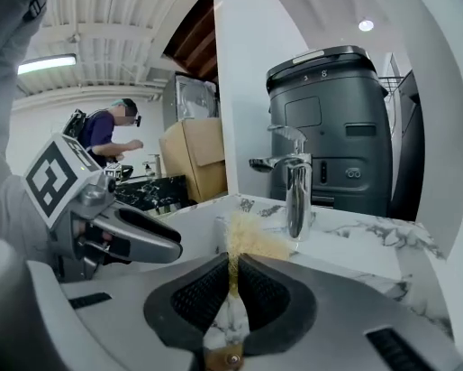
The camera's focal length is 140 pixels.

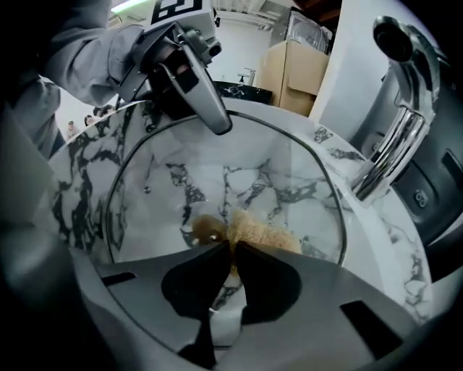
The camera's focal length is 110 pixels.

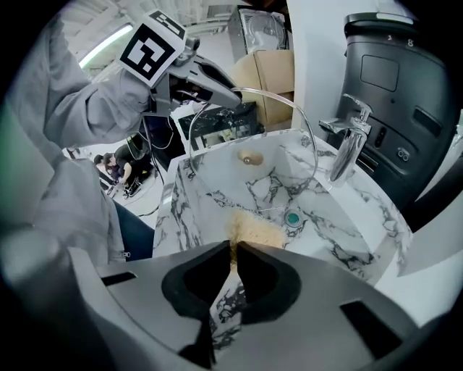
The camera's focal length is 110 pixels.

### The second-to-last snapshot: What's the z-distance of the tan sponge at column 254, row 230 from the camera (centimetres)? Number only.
11.7

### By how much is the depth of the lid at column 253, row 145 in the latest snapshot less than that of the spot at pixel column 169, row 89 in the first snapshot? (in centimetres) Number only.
114.5

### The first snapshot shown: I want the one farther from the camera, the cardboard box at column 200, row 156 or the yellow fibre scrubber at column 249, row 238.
cardboard box

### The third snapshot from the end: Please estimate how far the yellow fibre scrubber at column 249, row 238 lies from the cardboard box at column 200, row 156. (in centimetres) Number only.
66.5

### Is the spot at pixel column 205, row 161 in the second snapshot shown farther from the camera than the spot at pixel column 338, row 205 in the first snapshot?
no

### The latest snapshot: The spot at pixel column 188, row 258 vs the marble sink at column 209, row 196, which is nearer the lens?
spot at pixel column 188, row 258

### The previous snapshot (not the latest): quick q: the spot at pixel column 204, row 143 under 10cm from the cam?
no

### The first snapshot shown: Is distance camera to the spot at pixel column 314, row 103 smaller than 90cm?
yes

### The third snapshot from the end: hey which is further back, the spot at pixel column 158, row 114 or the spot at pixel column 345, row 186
spot at pixel column 158, row 114

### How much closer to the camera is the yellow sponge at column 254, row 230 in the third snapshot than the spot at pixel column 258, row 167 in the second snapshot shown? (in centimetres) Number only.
20.4

